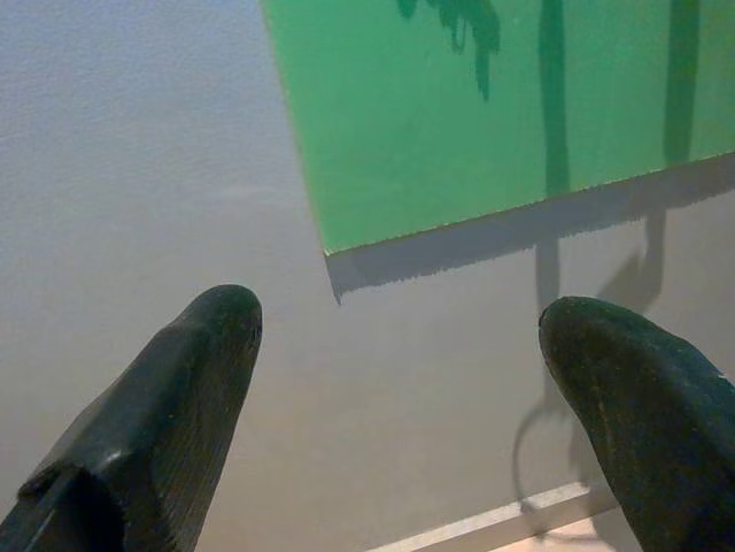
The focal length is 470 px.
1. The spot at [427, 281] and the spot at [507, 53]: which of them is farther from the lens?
the spot at [427, 281]
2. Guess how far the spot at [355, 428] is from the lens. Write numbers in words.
forty-eight centimetres
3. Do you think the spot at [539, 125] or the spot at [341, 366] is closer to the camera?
the spot at [539, 125]
